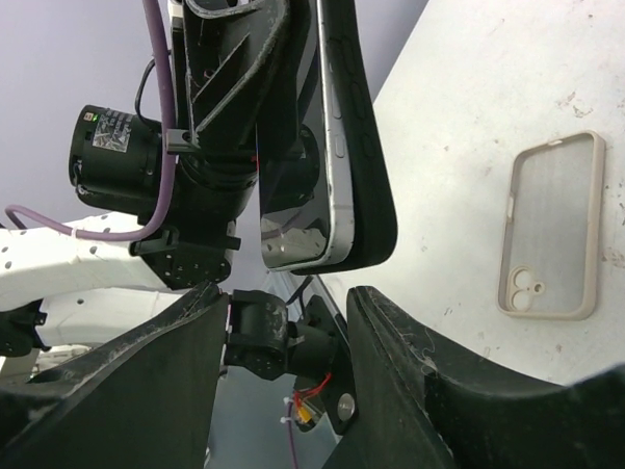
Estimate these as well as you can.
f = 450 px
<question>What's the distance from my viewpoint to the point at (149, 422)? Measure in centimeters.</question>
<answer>About 7.1 cm</answer>
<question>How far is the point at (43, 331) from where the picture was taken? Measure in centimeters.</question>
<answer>About 43.9 cm</answer>
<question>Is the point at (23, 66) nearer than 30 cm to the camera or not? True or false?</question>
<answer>False</answer>
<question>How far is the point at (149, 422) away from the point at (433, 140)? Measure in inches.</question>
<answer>About 20.7 in</answer>
